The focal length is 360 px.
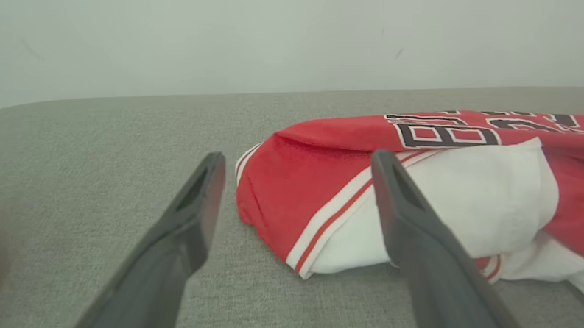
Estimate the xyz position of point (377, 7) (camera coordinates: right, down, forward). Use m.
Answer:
(0.142, -0.259, 0.580)

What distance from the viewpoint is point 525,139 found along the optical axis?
22.1cm

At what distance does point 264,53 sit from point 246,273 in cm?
46.7

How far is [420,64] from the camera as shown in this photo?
0.635m

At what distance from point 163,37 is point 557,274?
1.950 feet

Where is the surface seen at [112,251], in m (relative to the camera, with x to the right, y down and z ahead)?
(-0.116, 0.057, 0.233)

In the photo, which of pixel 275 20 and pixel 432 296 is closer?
pixel 432 296

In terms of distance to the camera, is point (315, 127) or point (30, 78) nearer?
point (315, 127)

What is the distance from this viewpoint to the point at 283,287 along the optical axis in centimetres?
21.2

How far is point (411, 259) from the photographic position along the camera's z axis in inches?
3.18

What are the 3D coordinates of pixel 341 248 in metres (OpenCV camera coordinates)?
(0.028, 0.047, 0.200)

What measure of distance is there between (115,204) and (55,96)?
476 mm

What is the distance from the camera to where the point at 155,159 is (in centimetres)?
31.8

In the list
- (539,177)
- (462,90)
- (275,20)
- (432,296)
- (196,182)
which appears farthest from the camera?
(275,20)

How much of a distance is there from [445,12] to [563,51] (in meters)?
0.250

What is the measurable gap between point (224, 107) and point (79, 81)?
1.189ft

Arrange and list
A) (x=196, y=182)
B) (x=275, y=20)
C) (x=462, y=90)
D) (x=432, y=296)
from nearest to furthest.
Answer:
(x=432, y=296) < (x=196, y=182) < (x=462, y=90) < (x=275, y=20)

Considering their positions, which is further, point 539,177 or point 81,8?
point 81,8

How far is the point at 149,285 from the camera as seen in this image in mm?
67

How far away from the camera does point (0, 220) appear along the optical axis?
25.7 centimetres

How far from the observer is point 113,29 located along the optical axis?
1.872 ft

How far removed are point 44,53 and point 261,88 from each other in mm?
366

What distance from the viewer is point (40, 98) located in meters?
0.618
